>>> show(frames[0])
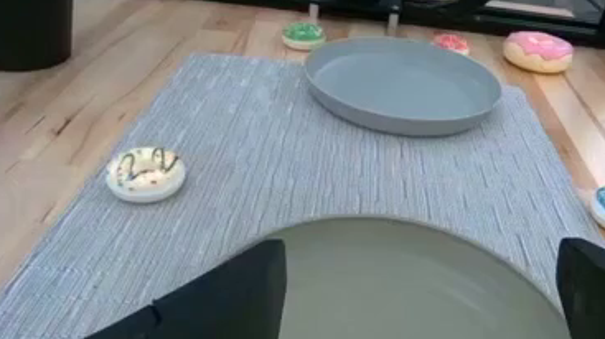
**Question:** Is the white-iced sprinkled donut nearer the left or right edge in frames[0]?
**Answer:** left

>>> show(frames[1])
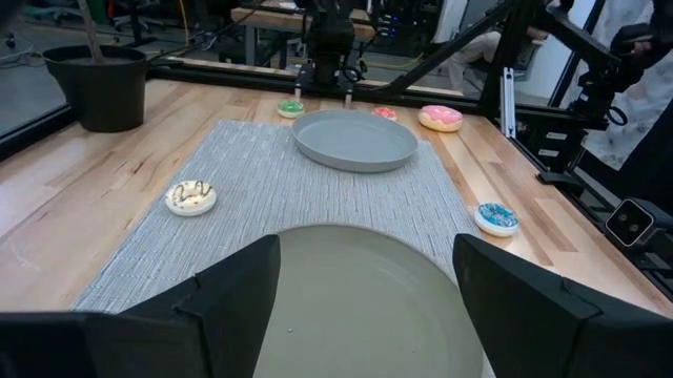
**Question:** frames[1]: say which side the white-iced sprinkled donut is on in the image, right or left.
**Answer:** left

